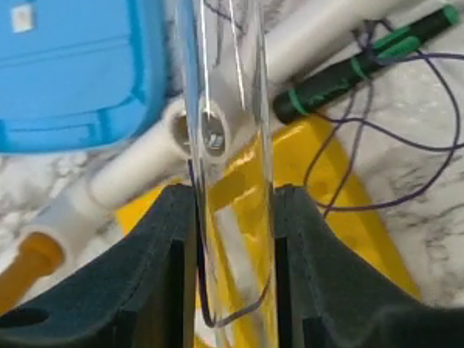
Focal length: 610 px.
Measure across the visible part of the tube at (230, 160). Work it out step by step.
True size: about 1.7 cm
Endpoints: (191, 164), (270, 157)
Apparent size = sqrt((270 - 191)^2 + (164 - 157)^2) = 79 px
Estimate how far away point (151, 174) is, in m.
0.37
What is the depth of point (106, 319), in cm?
6.9
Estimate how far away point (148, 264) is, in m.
0.09
